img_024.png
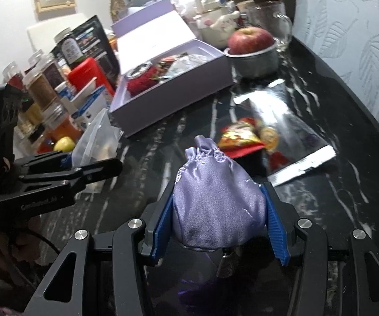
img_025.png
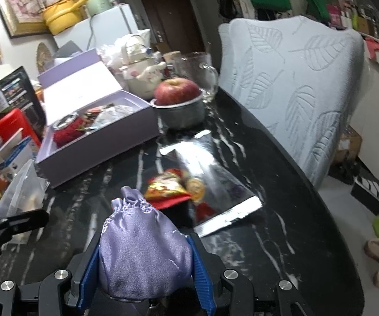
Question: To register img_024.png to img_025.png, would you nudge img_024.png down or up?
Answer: down

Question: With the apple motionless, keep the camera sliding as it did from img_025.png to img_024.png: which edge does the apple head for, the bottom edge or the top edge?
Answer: the top edge

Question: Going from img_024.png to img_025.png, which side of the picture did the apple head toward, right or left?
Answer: left

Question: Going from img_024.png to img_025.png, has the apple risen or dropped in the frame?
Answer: dropped

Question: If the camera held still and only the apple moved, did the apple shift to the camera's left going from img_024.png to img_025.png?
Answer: yes

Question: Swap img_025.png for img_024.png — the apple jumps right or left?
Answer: right

